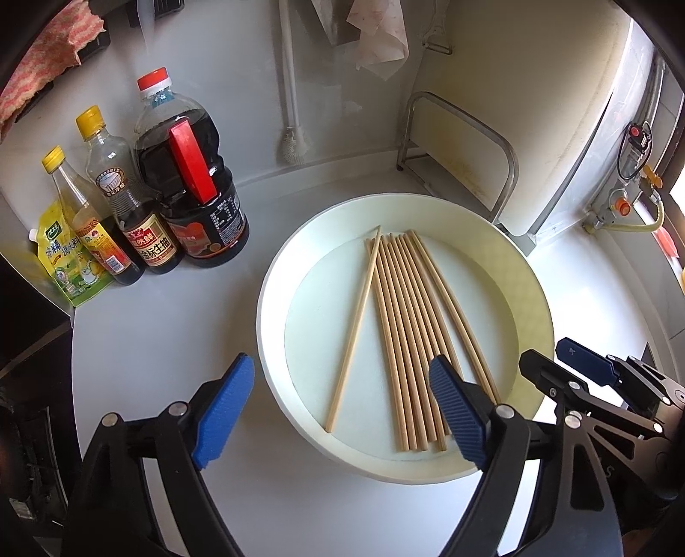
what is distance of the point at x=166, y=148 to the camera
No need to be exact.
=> The depth is 19 centimeters.
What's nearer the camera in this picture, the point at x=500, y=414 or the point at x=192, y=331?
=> The closer one is the point at x=500, y=414.
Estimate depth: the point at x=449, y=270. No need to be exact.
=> That's 30 centimeters.
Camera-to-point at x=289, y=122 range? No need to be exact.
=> I'd say 31 centimeters.
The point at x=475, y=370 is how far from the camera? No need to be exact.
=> Maybe 23 centimeters.
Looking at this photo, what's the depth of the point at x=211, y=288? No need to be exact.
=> The camera is 32 centimeters from the point at x=211, y=288.
